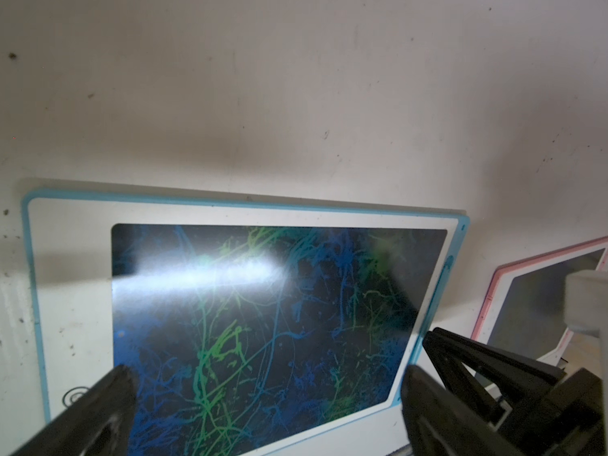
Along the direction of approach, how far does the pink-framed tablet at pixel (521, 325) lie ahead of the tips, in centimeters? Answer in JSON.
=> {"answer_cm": 20.0}
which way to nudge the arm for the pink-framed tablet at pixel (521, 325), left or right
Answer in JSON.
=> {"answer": "right"}
